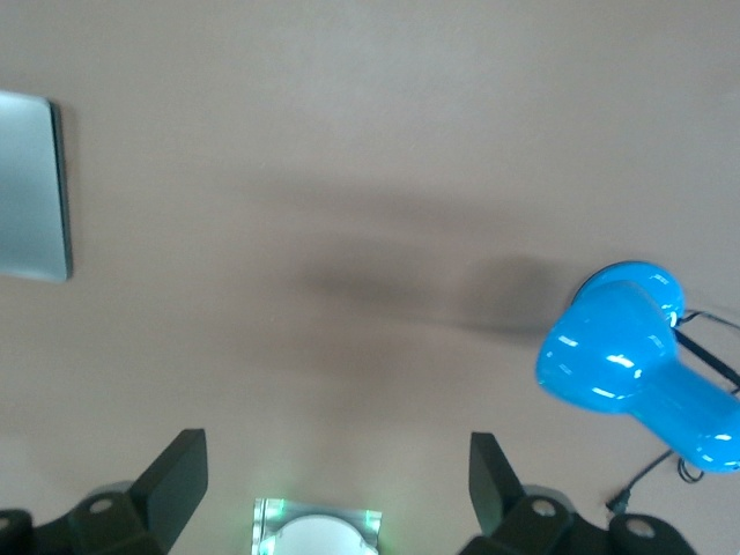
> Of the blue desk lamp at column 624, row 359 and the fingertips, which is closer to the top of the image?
the blue desk lamp at column 624, row 359
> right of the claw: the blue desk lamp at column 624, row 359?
yes
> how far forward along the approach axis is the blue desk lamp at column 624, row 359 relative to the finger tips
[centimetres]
around 15.1 cm
